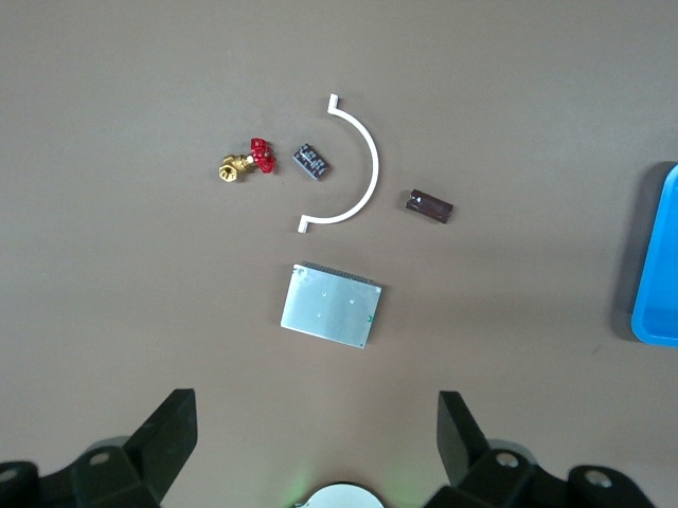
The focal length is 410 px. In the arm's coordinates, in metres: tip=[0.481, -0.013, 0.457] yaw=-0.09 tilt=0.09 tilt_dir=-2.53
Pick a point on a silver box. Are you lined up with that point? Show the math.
Silver box: at (331, 304)
Going straight down, the gripper lands at: (357, 254)
Offset right in the picture ~ -0.038 m
Offset up in the picture ~ -0.069 m
Picture right, in the arm's axes = (cos(yaw), sin(yaw)) = (cos(-0.09), sin(-0.09)) = (0.996, -0.090)
Picture up, in the arm's axes = (-sin(yaw), cos(yaw)) = (0.090, 0.996)
Move = offset right * picture right + offset up * picture up = -0.038 * (0.996, -0.090) + (-0.069) * (0.090, 0.996) = (-0.044, -0.065) m
New position = tip + move = (0.481, -0.013) + (-0.044, -0.065) = (0.437, -0.078) m
Length of the move = sqrt((-0.044)**2 + (-0.065)**2) = 0.078 m
Lined up (within 0.02 m)? 0.078 >= 0.02, so no
